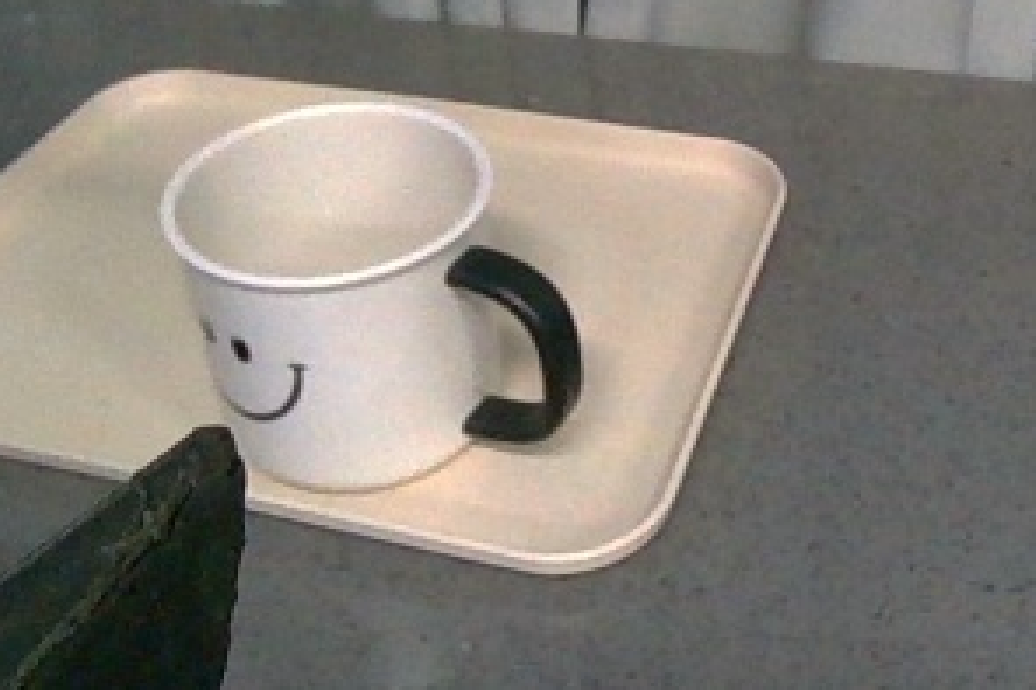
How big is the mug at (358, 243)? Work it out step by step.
Real size ≈ 12.2 cm
Opposite edges: (314, 105), (432, 468)
Size in the image = sqrt((432 - 314)^2 + (468 - 105)^2) = 382 px
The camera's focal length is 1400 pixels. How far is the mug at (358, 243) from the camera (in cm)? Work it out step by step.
Distance from the camera = focal length * real size / size in the image = 1400 * 12.2 / 382 = 44.7 cm
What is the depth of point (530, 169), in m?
0.583
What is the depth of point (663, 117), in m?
0.622
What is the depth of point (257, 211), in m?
0.446
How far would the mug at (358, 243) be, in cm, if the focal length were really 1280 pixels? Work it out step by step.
Distance from the camera = focal length * real size / size in the image = 1280 * 12.2 / 382 = 40.9 cm
